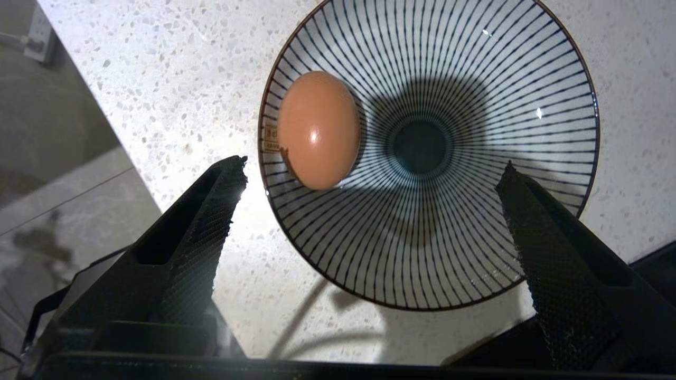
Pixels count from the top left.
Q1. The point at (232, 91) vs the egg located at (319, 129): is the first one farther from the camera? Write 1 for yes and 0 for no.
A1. 1

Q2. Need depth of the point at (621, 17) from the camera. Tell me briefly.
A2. The estimated depth of the point at (621, 17) from the camera is 21.1 centimetres.

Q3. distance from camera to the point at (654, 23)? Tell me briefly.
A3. The range from the camera to the point at (654, 23) is 21.3 centimetres.

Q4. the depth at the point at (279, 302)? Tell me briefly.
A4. The distance between the lens and the point at (279, 302) is 20.8 centimetres.

